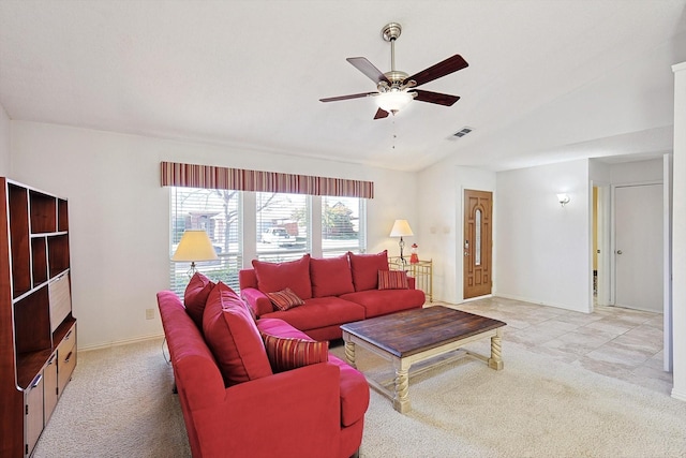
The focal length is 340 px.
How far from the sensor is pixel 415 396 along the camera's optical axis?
104 inches

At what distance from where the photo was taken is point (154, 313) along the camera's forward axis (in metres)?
3.96

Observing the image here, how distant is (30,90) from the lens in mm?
2816

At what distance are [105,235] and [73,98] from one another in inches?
56.5

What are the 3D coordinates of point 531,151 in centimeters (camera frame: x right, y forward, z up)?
(267, 478, 110)

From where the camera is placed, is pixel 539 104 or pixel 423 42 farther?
pixel 539 104

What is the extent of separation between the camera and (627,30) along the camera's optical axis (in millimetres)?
3141

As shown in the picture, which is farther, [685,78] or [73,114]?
[73,114]

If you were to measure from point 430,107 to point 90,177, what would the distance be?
3911 millimetres

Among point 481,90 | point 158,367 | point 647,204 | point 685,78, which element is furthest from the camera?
point 647,204

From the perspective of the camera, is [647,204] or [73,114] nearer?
[73,114]

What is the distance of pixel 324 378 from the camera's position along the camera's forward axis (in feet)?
5.58

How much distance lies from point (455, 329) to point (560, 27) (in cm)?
284

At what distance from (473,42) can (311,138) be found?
7.11 ft

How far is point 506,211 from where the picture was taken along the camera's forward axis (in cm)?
623

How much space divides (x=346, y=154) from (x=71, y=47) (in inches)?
134

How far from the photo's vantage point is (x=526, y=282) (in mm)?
5910

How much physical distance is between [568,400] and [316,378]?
6.97 feet

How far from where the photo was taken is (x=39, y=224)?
2.75 metres

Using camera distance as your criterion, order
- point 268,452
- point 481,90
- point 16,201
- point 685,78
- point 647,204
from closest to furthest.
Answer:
point 268,452 → point 16,201 → point 685,78 → point 481,90 → point 647,204

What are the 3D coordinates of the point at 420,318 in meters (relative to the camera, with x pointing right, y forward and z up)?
(0.75, 3.23, -0.85)

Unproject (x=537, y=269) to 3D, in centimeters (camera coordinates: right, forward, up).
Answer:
(332, 575, -70)

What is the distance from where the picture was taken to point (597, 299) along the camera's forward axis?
5.75 metres
